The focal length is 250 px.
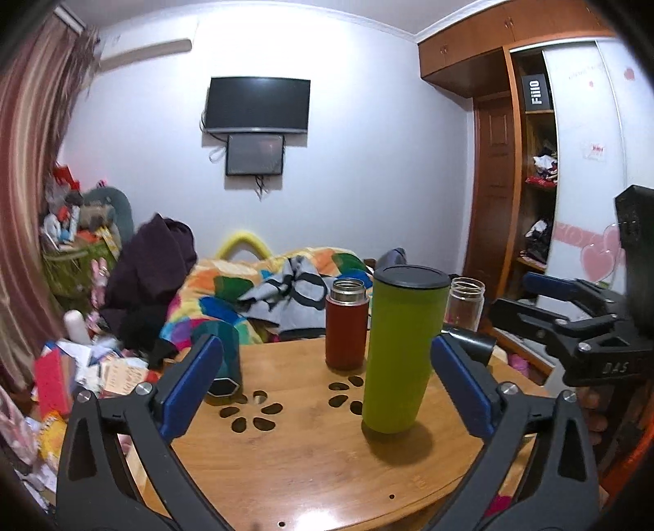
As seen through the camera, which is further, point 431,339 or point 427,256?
point 427,256

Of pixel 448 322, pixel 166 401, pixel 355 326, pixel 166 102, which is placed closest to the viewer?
pixel 166 401

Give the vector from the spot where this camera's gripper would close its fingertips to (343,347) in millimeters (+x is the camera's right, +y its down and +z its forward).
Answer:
(23, 84, 213)

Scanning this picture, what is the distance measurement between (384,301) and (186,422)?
6.14 inches

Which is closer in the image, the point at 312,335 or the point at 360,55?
the point at 312,335

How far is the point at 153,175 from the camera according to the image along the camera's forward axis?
1435 mm

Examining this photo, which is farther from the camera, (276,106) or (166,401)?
(276,106)

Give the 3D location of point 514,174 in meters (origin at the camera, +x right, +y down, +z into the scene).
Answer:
(1.717, -0.826, 1.726)

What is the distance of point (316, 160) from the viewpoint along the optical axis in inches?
70.76

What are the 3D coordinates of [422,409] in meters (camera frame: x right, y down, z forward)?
(0.120, 0.183, 0.264)

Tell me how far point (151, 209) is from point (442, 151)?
8.555 feet

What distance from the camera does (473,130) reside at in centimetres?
208.5

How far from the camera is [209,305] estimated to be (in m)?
0.72

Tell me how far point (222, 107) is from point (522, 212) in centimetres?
212.7

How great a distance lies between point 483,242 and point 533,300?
995 millimetres

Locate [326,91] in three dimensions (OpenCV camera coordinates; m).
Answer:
(-0.005, -1.362, 1.642)

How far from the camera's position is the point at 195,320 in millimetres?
619

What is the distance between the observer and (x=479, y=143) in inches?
81.05

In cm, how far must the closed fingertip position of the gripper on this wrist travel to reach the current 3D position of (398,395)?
12.7

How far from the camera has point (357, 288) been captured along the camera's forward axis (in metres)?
0.34

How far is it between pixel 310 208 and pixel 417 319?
5.893ft

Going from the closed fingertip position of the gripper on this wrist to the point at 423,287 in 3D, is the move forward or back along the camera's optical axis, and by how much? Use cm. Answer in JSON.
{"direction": "forward", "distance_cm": 4.2}

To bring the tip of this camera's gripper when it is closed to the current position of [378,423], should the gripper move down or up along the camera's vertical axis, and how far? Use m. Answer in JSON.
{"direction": "down", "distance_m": 0.126}

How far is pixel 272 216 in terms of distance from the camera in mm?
1826

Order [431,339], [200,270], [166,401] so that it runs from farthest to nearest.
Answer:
[200,270] → [431,339] → [166,401]

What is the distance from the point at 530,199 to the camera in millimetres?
1220

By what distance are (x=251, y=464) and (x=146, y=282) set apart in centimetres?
85.0
